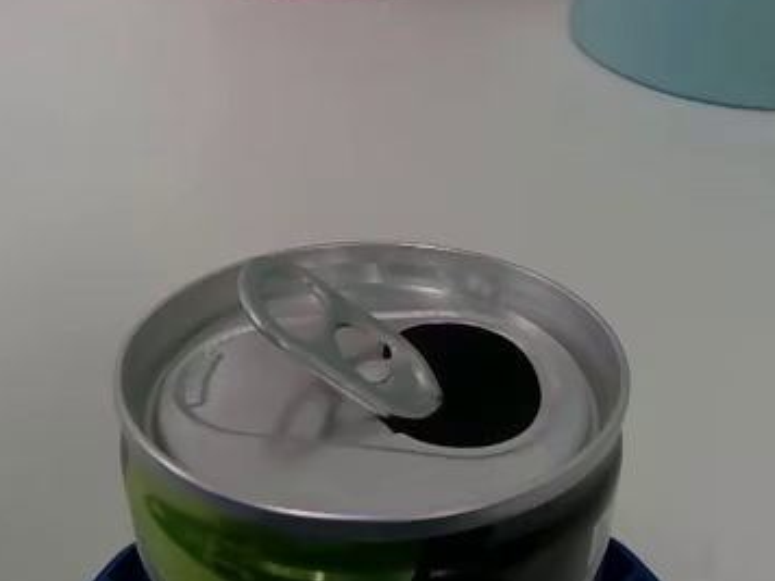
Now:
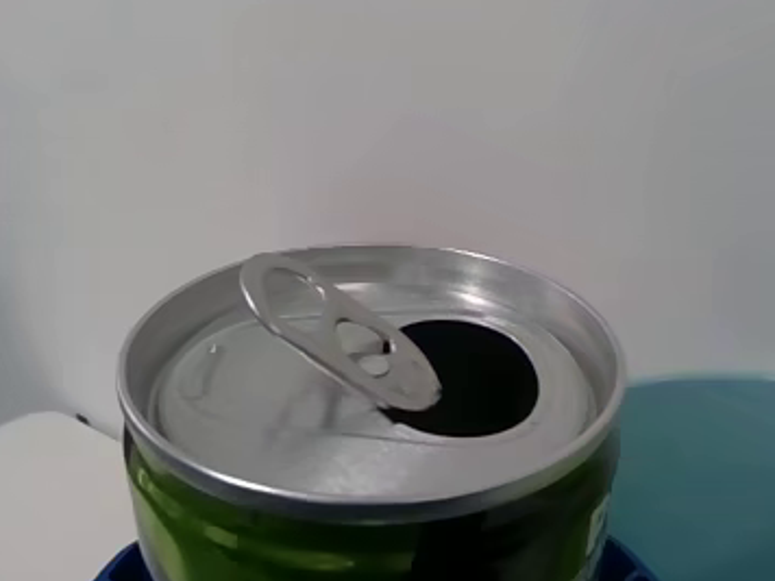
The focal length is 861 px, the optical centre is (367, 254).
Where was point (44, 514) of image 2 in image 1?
out of view
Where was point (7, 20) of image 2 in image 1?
out of view
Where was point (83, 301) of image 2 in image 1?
out of view
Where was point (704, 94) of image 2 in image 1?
out of view
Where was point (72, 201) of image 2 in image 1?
out of view
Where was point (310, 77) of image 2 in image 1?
out of view
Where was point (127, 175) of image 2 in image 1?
out of view
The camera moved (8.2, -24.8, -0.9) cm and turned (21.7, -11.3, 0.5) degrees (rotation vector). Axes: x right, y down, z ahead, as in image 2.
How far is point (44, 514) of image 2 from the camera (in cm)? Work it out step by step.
Match in image 1: out of view, so can't triangulate
Estimated depth ~ 77.3 cm
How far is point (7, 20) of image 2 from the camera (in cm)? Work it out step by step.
Match in image 1: out of view, so can't triangulate
Estimated depth ~ 78.2 cm
